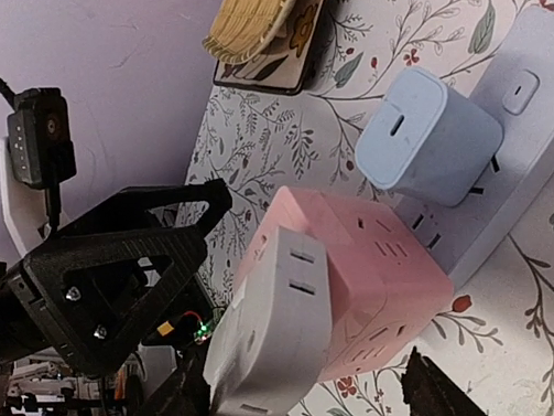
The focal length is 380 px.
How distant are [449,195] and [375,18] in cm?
16.6

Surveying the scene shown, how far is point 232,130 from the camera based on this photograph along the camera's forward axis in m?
0.41

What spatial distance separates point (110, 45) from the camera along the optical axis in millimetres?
466

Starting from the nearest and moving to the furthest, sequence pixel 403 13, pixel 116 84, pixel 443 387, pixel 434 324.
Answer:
pixel 443 387
pixel 434 324
pixel 403 13
pixel 116 84

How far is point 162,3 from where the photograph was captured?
1.548ft

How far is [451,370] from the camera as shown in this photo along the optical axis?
6.18 inches

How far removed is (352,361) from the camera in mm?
137

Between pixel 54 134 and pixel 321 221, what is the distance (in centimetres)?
15.5

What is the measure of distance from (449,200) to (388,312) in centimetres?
5.0

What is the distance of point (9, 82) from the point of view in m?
0.41

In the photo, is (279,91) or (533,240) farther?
(279,91)

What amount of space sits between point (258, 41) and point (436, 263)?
0.22 metres

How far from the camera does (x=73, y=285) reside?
5.82 inches

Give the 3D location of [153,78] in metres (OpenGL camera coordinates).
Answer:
(-0.185, 0.188, -0.513)

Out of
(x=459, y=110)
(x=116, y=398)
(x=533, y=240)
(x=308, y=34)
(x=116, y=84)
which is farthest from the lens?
(x=116, y=398)

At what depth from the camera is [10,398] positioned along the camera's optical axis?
51.6 centimetres

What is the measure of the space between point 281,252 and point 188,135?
0.50 m

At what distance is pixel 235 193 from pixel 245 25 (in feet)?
0.59

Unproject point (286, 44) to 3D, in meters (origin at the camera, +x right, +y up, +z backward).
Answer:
(0.008, 0.145, -0.314)

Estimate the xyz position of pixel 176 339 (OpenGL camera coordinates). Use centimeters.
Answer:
(-11.1, -14.4, -38.7)

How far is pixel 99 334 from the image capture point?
0.500ft

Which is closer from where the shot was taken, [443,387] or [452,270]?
[443,387]

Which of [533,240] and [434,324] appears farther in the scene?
[434,324]
